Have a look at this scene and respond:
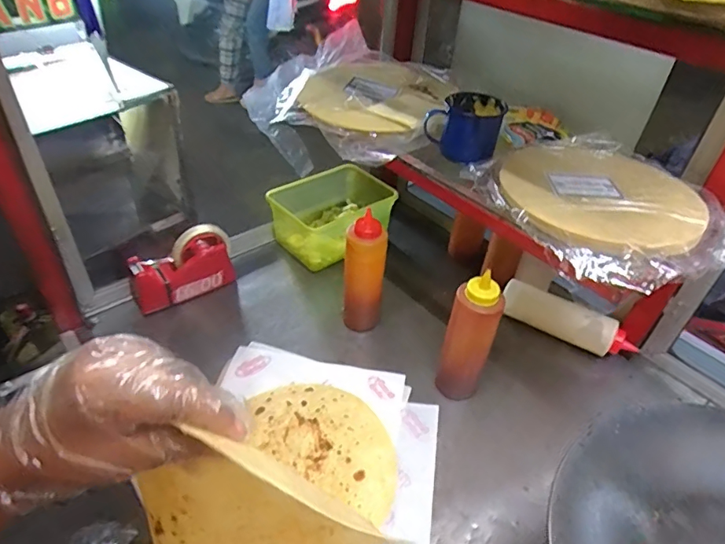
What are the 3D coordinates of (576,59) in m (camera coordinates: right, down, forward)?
(0.346, -0.343, 0.784)

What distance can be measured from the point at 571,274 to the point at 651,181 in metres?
0.201

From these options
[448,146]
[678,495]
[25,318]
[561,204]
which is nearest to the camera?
[678,495]

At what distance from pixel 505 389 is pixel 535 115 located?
15.88 inches

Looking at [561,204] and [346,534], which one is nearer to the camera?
[346,534]

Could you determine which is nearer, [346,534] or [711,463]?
[346,534]

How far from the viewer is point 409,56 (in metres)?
0.915

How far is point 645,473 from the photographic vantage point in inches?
17.80

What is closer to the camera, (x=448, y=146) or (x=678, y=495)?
(x=678, y=495)

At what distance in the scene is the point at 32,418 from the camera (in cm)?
27.1

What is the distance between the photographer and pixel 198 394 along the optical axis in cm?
26.8

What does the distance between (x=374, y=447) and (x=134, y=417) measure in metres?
0.409

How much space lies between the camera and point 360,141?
0.656 meters

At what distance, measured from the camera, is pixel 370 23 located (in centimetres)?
87.3

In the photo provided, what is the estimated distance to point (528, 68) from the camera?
2.696 ft

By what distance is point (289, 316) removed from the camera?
80.6 cm

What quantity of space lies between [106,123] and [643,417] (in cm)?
185.0

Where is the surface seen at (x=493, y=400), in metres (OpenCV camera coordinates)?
(0.188, 0.184, 0.698)

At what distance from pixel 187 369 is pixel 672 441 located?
45.6 centimetres

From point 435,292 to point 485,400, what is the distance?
24.6 centimetres

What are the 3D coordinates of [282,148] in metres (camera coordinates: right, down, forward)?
(-0.120, -0.186, 0.733)

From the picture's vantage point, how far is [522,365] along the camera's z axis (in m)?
0.764

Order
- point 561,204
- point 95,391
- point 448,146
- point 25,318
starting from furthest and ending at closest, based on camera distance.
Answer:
point 25,318, point 448,146, point 561,204, point 95,391
